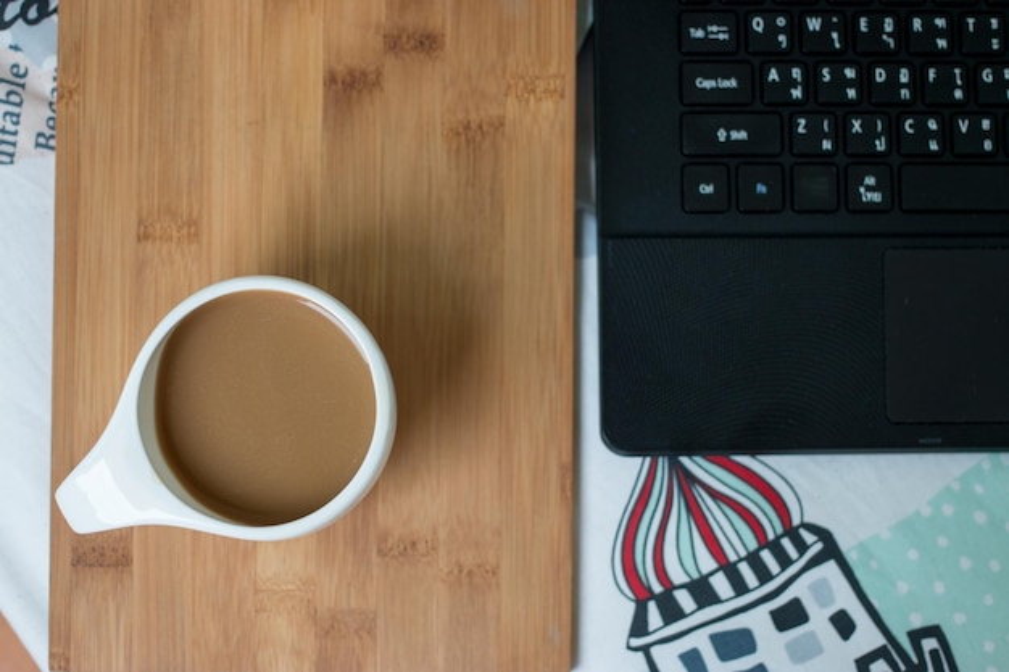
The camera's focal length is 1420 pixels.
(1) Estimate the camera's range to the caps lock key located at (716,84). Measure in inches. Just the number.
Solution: 20.9
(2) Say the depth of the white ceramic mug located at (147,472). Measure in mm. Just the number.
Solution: 462
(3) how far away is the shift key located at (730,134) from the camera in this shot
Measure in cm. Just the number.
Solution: 52.8
